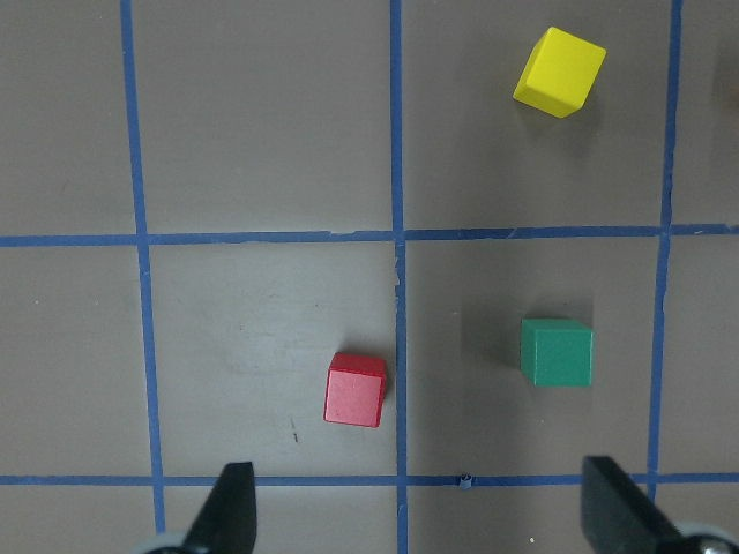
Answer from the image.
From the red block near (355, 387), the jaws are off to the right as seen in the photo.
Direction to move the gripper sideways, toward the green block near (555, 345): right.
